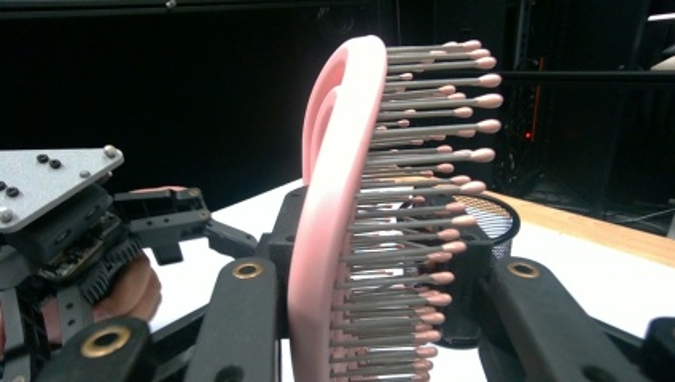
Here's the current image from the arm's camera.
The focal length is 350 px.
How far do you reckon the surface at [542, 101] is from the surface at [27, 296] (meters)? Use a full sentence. Between the surface at [542, 101] and the surface at [27, 296], the distance is 2.07 m.
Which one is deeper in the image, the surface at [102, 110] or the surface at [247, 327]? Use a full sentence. Between the surface at [247, 327] and the surface at [102, 110], the more distant from the lens is the surface at [102, 110].
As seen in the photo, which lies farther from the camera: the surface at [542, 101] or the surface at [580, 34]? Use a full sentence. Of the pair the surface at [542, 101] and the surface at [580, 34], the one farther out is the surface at [542, 101].
